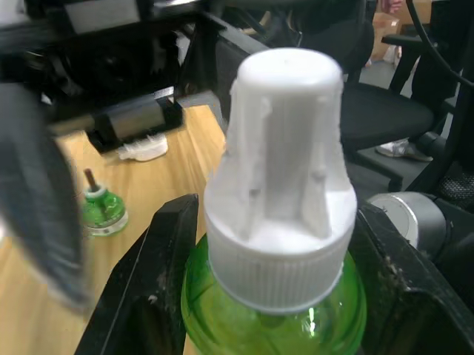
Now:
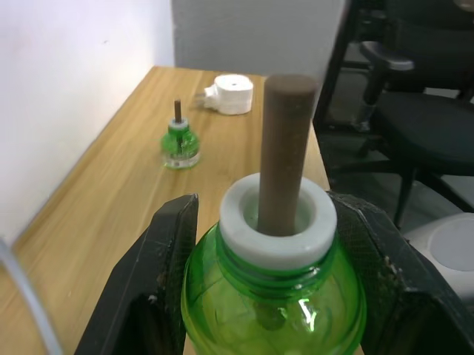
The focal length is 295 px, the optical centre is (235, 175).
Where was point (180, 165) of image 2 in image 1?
[110, 231]
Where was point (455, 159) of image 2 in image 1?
[363, 134]
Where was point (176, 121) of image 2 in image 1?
[92, 190]
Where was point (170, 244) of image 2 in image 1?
on the gripper
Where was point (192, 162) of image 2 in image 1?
[122, 223]
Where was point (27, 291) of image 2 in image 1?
out of view
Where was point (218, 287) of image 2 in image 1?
moved
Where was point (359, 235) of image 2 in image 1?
on the gripper
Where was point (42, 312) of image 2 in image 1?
out of view
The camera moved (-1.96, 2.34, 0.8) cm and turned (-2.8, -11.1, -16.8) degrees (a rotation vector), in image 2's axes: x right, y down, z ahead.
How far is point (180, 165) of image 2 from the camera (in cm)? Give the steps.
Match in image 1: (110, 231)
Lens distortion: small
Without the rotation = (110, 231) rotated by (2.8, 11.1, 16.8) degrees = (165, 185)
Shift in y = 185 - 165 = 20 px
Pixels from centre = 185 - 175 = 10 px
Depth = (focal length × move down - pixels from centre × move ahead) / shift = (295 × 2.34 - 10 × 0.8) / 20 = (690.3 - 8) / 20 = 682.3 / 20 = 34.1 cm
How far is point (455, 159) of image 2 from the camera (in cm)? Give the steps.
Match in image 1: (363, 134)
Lens distortion: small
Without the rotation = (363, 134) rotated by (2.8, 11.1, 16.8) degrees = (448, 166)
Shift in x = 448 - 455 = -7 px, too small to triangulate
Estimated depth ≈ 82.5 cm
